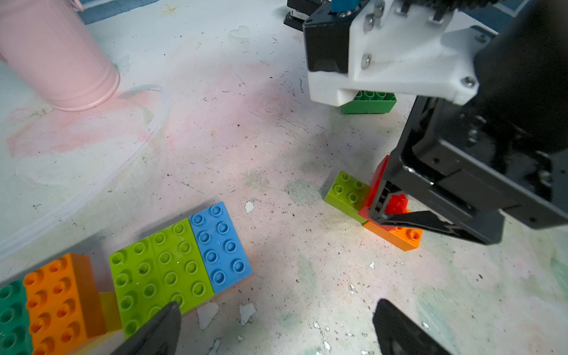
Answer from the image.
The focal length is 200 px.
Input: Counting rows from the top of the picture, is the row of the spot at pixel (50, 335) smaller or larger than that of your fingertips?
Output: The row number is larger for the spot at pixel (50, 335).
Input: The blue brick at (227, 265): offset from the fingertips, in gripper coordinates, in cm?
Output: Move the gripper 3.9 cm to the left, 3.2 cm down and 5.2 cm forward.
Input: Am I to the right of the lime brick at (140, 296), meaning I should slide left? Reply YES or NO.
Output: YES
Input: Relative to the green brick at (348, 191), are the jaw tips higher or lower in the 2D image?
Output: In the 2D image, the jaw tips appear lower than the green brick at (348, 191).
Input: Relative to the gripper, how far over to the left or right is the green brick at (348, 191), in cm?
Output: Just about 7.2 cm to the right.
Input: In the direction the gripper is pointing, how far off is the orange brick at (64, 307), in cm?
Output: Looks like 2.8 cm.
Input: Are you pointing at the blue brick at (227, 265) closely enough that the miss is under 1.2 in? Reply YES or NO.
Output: NO
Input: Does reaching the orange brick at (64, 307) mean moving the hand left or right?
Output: Pretty sure it's left.
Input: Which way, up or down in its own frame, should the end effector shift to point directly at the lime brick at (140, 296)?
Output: To aim directly at the lime brick at (140, 296), the end effector must shift, in its own frame, down.
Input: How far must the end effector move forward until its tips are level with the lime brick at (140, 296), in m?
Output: Roughly 0.035 m ahead of the tips.
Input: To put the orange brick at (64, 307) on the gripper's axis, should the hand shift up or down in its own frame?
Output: Shift down.
